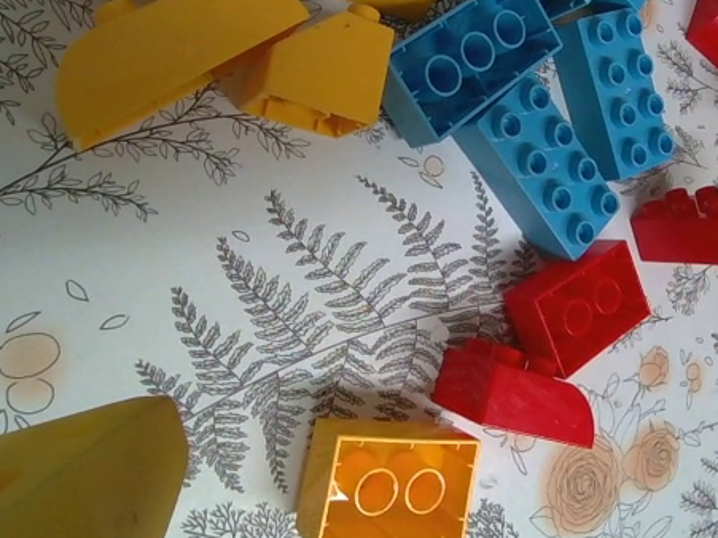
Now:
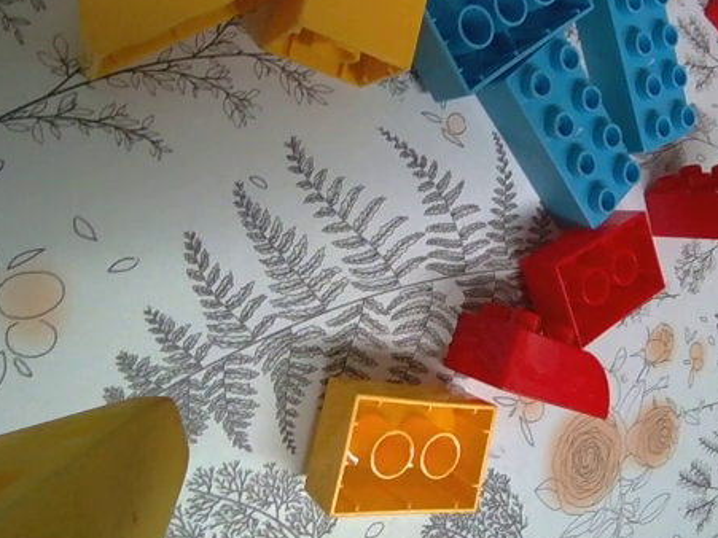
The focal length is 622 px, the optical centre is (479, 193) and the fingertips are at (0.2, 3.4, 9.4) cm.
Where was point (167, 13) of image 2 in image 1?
[140, 92]
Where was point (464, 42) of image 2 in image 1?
[432, 91]
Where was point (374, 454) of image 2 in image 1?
[358, 492]
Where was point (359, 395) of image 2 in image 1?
[340, 436]
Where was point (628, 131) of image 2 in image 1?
[605, 161]
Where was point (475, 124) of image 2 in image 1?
[452, 165]
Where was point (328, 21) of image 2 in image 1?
[293, 86]
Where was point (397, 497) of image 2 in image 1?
[385, 532]
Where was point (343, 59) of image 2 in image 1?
[316, 116]
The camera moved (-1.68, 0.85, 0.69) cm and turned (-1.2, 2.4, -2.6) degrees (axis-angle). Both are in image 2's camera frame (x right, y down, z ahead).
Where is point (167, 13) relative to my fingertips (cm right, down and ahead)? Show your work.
Same point in image 1: (140, 92)
Lens distortion: small
With the camera's turn undone = (140, 92) rotated by (1.2, -2.4, 2.6) degrees = (109, 60)
Disparity in x = 109 - 167 = -58 px
Pixels from centre = 109 - 479 = -370 px
Depth = (focal length · move right - pixels from centre · move ahead) / disparity = (622 · (-1.68) - (-370) · 0.69) / (-58) = (-1044.96 - (-255.3)) / (-58) = -789.66 / (-58) = 13.6 cm
Right of the camera = (x - centre x) · depth / focal length = (167 - 479) · 13.6 / 622 = -6.8 cm
Down from the camera = (y - centre y) · depth / focal length = (13 - 193) · 13.6 / 622 = -3.9 cm
Offset = (right, down, depth) - fingertips = (-6.8, -3.9, 13.6) - (0.2, 3.4, 9.4) = (-7.0, -7.3, 4.2) cm
Would closing now pinch that exact spot? no
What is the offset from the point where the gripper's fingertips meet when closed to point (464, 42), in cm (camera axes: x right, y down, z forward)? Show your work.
Same point in image 1: (432, 91)
Lens distortion: small
With the camera's turn undone = (432, 91) rotated by (1.2, -2.4, 2.6) degrees = (411, 75)
Disparity in x = 411 - 464 = -53 px
Pixels from centre = 411 - 479 = -68 px
Depth = (focal length · move right - pixels from centre · move ahead) / disparity = (622 · (-1.68) - (-68) · 0.69) / (-53) = (-1044.96 - (-46.92)) / (-53) = -998.04 / (-53) = 18.8 cm
Right of the camera = (x - centre x) · depth / focal length = (464 - 479) · 18.8 / 622 = -0.5 cm
Down from the camera = (y - centre y) · depth / focal length = (42 - 193) · 18.8 / 622 = -4.6 cm
Offset = (right, down, depth) - fingertips = (-0.5, -4.6, 18.8) - (0.2, 3.4, 9.4) = (-0.7, -8.0, 9.4) cm
Would closing now pinch that exact spot? no
